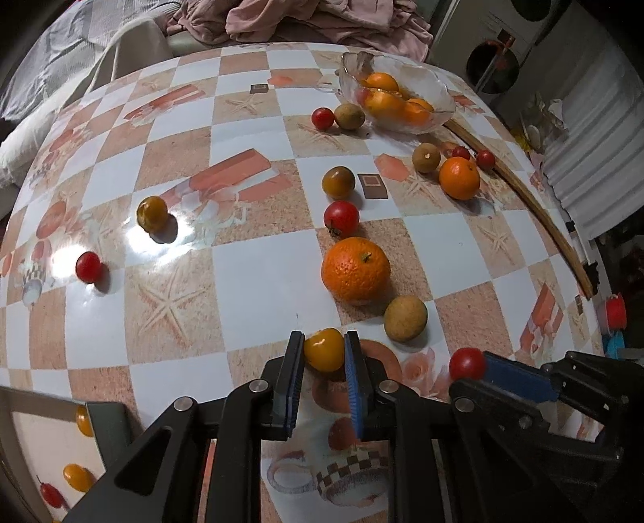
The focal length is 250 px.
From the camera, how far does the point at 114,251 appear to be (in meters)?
0.13

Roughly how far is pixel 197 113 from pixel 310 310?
21.8 centimetres

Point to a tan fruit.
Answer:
[404, 317]

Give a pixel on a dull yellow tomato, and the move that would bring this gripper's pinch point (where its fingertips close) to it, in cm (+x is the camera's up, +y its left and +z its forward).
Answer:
(151,213), offset (7.3, 10.7, -0.7)

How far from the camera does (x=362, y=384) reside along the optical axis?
8.1cm

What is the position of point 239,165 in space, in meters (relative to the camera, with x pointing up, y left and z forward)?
(0.082, 0.064, 0.166)

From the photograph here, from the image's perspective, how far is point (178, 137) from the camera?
0.556 ft

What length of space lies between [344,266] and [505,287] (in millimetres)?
153

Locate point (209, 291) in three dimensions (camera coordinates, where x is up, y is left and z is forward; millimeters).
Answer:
(-9, 66, 132)

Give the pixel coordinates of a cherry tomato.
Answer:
[87, 266]

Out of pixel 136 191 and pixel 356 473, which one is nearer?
pixel 356 473

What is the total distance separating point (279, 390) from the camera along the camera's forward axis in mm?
77

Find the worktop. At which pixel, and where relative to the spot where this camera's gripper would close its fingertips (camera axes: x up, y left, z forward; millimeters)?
[257, 281], offset (31, 38, 9)

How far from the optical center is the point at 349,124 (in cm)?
18.9

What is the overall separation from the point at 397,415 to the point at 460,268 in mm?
140

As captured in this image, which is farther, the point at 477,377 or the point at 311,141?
the point at 311,141

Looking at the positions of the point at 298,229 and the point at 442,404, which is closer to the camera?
the point at 442,404

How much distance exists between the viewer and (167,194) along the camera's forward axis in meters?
0.15

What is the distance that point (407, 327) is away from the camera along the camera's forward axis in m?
0.12

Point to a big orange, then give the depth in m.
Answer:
(356, 269), 0.121 m

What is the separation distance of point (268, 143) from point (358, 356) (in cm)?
17.4

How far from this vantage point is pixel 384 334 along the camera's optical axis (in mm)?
141
